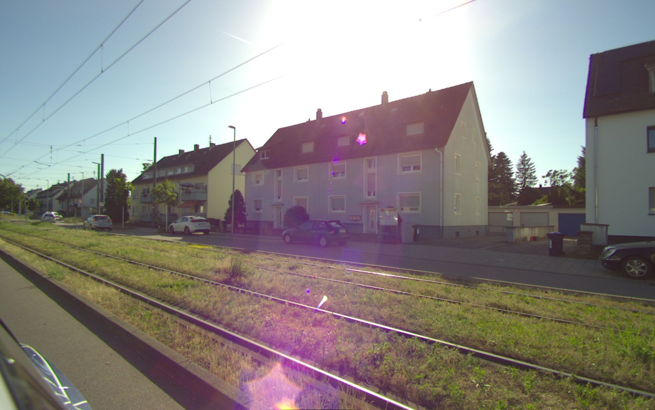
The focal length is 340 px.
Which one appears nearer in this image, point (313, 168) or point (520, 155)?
point (313, 168)

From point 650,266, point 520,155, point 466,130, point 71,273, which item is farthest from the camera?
point 520,155

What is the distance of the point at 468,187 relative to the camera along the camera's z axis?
26.2m

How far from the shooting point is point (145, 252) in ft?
40.3

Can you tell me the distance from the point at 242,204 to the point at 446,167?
19719mm

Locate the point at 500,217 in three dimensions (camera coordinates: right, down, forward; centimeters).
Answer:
(1867, 133, 3565)

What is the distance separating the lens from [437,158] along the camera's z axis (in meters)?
22.9

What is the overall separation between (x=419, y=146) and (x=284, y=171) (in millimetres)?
14165

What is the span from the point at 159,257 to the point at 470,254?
39.3ft

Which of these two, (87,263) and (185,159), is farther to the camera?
(185,159)

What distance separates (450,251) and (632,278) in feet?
21.1

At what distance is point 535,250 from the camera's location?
15399 millimetres

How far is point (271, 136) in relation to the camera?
133 feet

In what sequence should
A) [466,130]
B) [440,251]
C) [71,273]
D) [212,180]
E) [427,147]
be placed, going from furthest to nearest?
[212,180], [466,130], [427,147], [440,251], [71,273]

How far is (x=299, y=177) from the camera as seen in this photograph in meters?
32.1

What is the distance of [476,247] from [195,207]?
36950 mm

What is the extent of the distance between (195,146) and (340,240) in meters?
44.2

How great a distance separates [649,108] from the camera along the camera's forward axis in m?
16.0

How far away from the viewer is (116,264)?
9.37 m

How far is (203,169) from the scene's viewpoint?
4484cm

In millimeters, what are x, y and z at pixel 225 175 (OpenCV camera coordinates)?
(-12700, -3637, 44639)

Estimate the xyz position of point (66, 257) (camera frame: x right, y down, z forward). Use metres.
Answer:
(-8.35, 1.70, 11.09)

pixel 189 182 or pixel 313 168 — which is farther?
pixel 189 182
